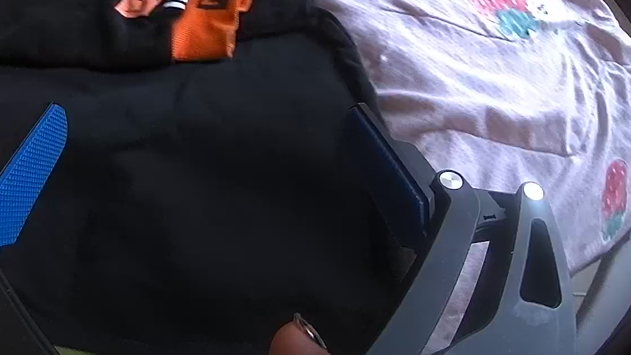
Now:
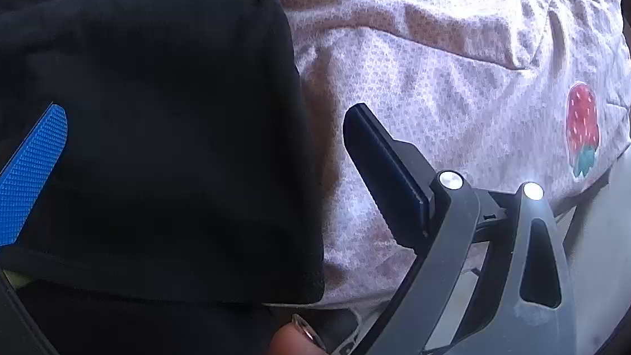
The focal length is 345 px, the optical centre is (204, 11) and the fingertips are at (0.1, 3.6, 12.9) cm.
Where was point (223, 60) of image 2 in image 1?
[328, 170]
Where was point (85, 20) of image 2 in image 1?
[181, 122]
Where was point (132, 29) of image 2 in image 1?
[235, 135]
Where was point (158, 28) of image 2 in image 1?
[262, 136]
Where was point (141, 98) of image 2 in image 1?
[245, 206]
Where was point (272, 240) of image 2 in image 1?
[362, 323]
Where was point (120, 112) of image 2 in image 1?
[223, 218]
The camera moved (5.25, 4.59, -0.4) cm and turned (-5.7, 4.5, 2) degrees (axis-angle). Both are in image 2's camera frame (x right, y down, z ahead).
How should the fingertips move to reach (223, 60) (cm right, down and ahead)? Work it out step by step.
In image 1: (328, 170)
Lens distortion: too large to triangulate
Depth ≈ 19.9 cm
Right of the camera = (x − centre x) × depth ÷ focal length = (223 − 204) × 19.9 ÷ 345 = 1.1 cm
Down from the camera = (y − centre y) × depth ÷ focal length = (60 − 11) × 19.9 ÷ 345 = 2.8 cm
Offset = (right, down, depth) − fingertips = (1.1, 2.8, 19.9) − (0.1, 3.6, 12.9) = (1.0, -0.8, 7.0) cm
Is that point where the fingertips would close? no
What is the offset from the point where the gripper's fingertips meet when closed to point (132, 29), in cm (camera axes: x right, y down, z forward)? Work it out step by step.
In image 1: (235, 135)
Lens distortion: small
Corrected for the turn = (235, 135) rotated by (5.7, -4.5, -2) degrees = (211, 96)
Parallax in x = 211 − 132 = 79 px
Pixels from centre = 211 − 204 = 7 px
Depth = (focal length × move right − pixels from centre × move ahead) ÷ parallax = (345 × 5.25 − 7 × (-0.4)) ÷ 79 = (1811.25 − (-2.8)) ÷ 79 = 1814.05 ÷ 79 = 23.0 cm
Right of the camera = (x − centre x) × depth ÷ focal length = (132 − 204) × 23.0 ÷ 345 = -4.8 cm
Down from the camera = (y − centre y) × depth ÷ focal length = (29 − 11) × 23.0 ÷ 345 = 1.2 cm
Offset = (right, down, depth) − fingertips = (-4.8, 1.2, 23.0) − (0.1, 3.6, 12.9) = (-4.9, -2.4, 10.1) cm
Is that point where the fingertips would close? no
